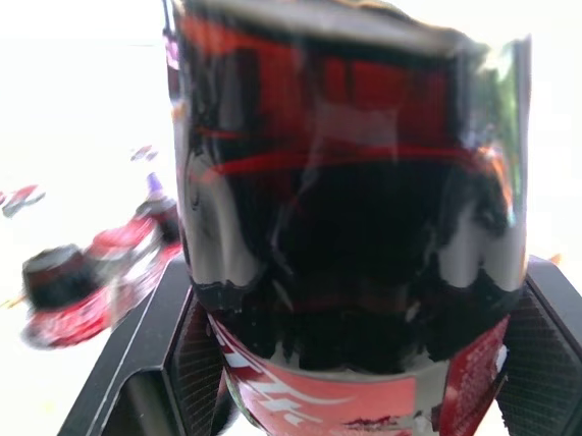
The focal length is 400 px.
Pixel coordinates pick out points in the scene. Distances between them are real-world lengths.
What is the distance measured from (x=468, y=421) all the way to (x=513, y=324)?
0.059 feet

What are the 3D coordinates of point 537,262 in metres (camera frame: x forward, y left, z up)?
(0.072, -0.044, -0.008)

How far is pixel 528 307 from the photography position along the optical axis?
0.218 ft

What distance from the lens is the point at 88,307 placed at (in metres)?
0.238

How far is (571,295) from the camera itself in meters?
0.066

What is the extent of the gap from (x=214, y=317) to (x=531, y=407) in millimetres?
54

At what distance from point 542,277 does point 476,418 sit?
26mm

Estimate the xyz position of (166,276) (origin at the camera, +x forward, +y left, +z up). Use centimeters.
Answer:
(7.1, 2.2, -1.0)

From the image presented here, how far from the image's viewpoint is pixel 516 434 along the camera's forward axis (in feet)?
0.223

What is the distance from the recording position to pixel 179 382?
0.198ft

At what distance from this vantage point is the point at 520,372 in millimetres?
67

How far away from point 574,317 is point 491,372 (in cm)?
1.5

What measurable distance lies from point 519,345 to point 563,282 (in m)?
0.013

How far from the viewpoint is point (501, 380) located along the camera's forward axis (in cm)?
6.8

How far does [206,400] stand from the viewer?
0.068 metres

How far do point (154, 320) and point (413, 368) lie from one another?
0.040 metres

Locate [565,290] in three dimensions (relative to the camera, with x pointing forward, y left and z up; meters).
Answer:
(0.066, -0.045, -0.012)

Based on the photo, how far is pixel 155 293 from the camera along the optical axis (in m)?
0.068
